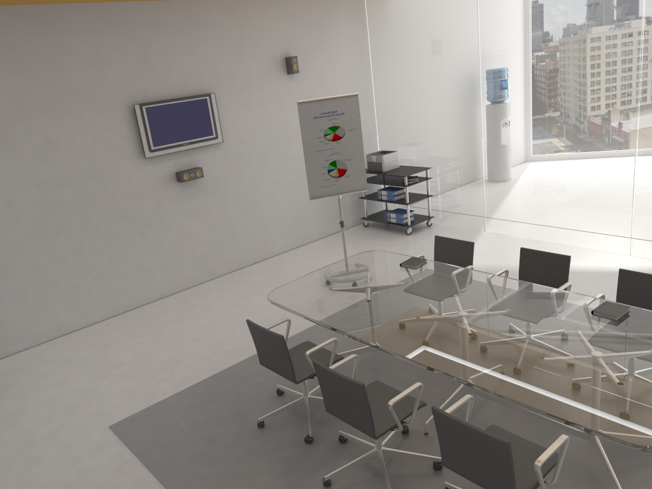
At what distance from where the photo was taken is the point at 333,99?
5917 mm

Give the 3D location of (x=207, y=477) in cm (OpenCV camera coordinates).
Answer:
(-76, 150, 364)

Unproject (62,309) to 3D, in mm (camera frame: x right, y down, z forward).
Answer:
(-2805, 694, 6001)

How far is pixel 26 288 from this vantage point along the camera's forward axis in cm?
574

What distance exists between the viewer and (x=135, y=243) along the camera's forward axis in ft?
21.1

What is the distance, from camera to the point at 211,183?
6933mm

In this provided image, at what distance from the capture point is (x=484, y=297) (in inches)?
159

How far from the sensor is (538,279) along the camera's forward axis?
4581mm

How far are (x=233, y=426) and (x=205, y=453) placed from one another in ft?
1.03

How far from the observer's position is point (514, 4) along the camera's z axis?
6437 mm

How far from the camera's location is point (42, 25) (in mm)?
5454

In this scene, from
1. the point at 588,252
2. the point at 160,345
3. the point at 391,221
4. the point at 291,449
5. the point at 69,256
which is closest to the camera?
the point at 291,449

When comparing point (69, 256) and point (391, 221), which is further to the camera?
point (391, 221)

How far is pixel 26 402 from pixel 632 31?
6.64 m

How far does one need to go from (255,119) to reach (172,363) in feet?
11.2

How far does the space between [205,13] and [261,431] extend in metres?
4.81

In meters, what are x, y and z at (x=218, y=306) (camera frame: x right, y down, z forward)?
(-1.21, 0.69, 6.31)

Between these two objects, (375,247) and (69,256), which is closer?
(69,256)

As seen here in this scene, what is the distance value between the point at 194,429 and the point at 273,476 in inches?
34.0

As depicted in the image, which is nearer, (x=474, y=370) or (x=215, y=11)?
(x=474, y=370)

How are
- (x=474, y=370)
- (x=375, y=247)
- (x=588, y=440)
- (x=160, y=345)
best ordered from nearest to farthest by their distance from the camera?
1. (x=474, y=370)
2. (x=588, y=440)
3. (x=160, y=345)
4. (x=375, y=247)

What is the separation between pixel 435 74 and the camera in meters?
7.52

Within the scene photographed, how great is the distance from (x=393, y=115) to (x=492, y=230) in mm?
2233
